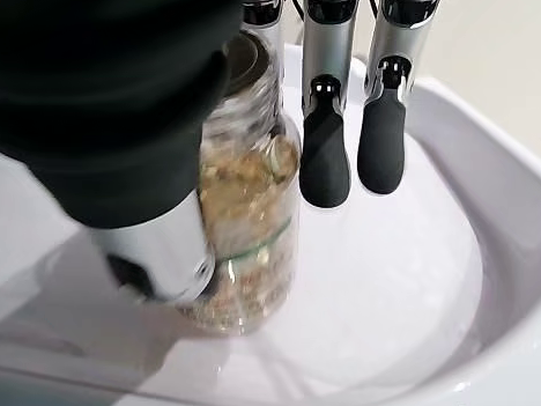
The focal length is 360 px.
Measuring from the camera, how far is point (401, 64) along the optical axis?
10.7 centimetres

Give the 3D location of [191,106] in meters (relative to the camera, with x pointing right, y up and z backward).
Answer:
(-0.012, 0.015, -0.057)

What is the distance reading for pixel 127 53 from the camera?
46 mm

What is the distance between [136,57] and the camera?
4.7 centimetres

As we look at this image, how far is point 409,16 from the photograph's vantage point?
97 mm

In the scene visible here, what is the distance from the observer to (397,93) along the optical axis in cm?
10.9

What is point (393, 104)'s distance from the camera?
10.9 cm

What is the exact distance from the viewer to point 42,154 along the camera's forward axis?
52mm

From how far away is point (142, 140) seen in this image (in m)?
0.055

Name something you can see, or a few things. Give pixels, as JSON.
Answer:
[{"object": "bottle", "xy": [242, 212]}]
